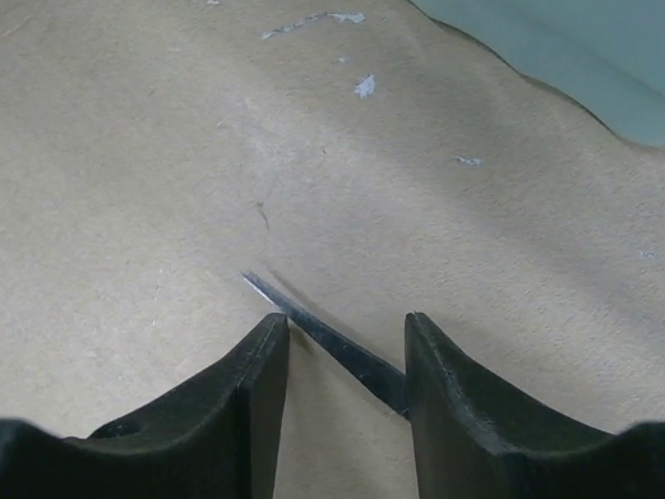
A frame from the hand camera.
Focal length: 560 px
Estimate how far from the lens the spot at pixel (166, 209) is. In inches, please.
6.4 in
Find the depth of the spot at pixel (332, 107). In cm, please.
16.2 cm
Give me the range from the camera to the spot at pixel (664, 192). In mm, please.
150 mm
